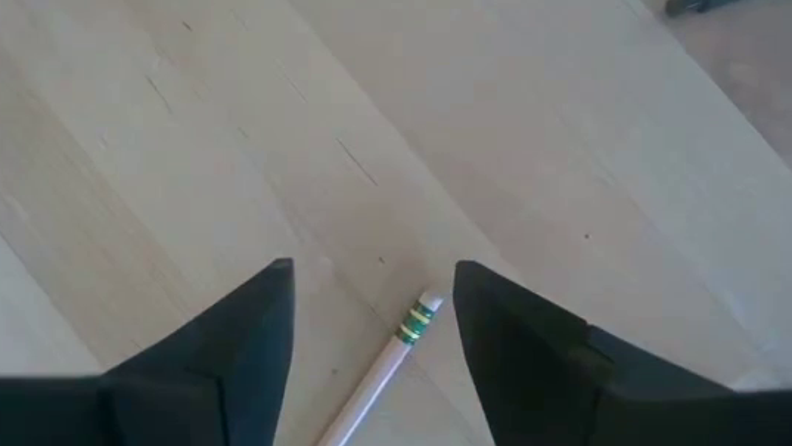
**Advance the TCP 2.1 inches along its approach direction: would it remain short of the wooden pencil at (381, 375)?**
no

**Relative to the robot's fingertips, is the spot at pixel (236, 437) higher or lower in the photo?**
lower

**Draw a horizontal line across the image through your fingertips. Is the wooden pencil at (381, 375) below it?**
yes

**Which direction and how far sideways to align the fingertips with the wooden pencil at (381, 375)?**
0.3 inches to the right

